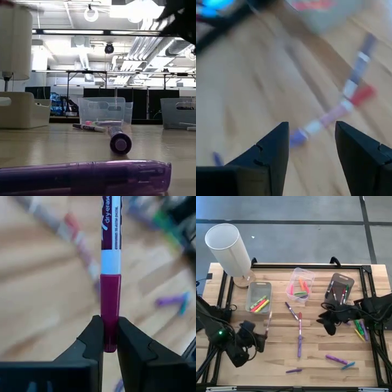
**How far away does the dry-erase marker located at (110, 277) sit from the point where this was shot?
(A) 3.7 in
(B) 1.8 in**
(A) 3.7 in

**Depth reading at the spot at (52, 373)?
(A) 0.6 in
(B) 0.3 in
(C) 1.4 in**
(C) 1.4 in

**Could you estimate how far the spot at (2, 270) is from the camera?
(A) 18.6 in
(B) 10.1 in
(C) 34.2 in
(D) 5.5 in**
(B) 10.1 in

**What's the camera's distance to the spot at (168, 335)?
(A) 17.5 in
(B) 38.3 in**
(A) 17.5 in

